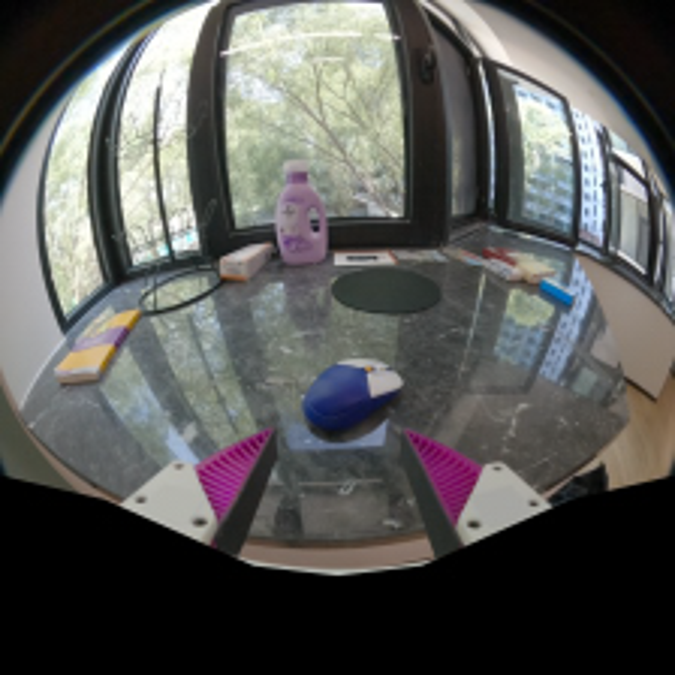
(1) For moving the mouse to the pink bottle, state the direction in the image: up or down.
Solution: Up.
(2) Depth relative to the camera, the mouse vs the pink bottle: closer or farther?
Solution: Closer.
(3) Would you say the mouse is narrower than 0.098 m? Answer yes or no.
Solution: Yes.
